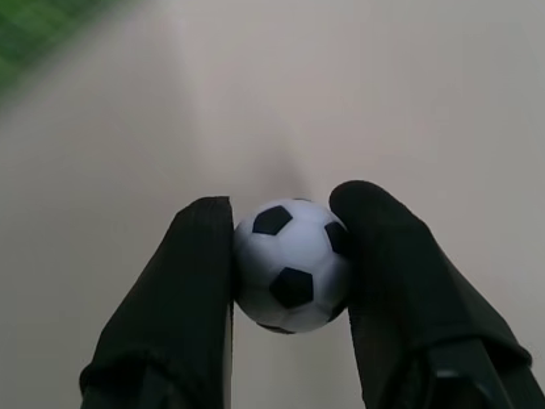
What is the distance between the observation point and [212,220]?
0.268ft

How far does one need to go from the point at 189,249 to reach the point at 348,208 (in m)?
0.028

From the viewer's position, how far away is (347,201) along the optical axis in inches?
3.42

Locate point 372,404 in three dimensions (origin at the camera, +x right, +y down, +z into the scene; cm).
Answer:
(1.3, 2.6, 7.0)

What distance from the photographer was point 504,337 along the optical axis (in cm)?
6.4

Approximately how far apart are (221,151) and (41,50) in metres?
0.071

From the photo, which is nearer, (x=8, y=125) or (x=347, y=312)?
(x=347, y=312)

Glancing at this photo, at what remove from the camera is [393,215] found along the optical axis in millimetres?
80

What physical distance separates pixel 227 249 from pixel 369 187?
2.8 centimetres

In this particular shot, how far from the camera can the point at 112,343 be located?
0.062 metres

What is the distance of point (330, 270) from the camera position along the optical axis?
0.261 feet

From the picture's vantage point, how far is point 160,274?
0.069 metres

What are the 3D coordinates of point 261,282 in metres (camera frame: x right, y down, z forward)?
(-0.002, 0.012, 0.080)

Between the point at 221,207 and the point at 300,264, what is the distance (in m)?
0.017

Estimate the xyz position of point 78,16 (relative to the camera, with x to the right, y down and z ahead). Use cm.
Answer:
(-6.5, -6.3, 16.8)

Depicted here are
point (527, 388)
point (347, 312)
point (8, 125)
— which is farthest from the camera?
point (8, 125)

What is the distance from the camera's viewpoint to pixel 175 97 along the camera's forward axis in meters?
0.152

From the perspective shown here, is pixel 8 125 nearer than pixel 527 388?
No

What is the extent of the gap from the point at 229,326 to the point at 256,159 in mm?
75

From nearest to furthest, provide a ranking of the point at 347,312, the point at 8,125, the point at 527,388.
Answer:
the point at 527,388
the point at 347,312
the point at 8,125

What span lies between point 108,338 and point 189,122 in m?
0.093

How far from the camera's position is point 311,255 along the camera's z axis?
7.9cm
